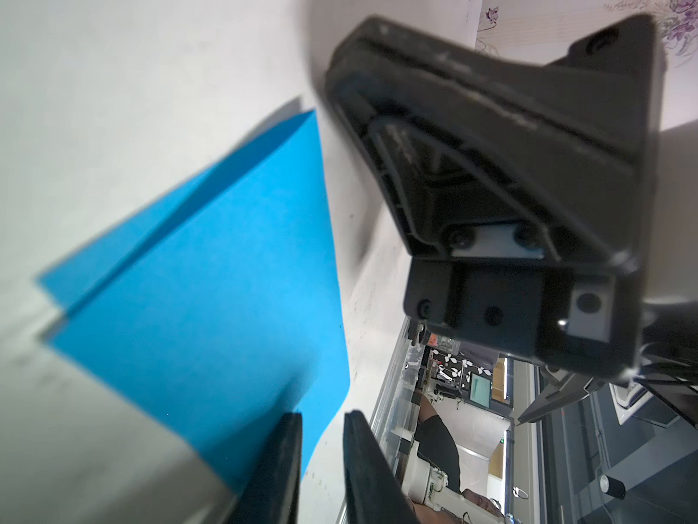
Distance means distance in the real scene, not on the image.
The vector from pixel (485, 91) to pixel (550, 359) has a length of three inches.
The vector from pixel (527, 81) to pixel (533, 246) has a length of two inches.
The vector from pixel (397, 68) to pixel (539, 283) has a length of three inches.
Of pixel (550, 359) and pixel (397, 68), the one sitting further away is pixel (550, 359).
Between pixel (512, 102) and pixel (533, 246), the one closer to the camera is pixel (512, 102).
Pixel (539, 283) has a depth from the camera of four inches.
The depth of pixel (485, 91) is three inches.
Pixel (527, 81) has a depth from the camera of three inches.
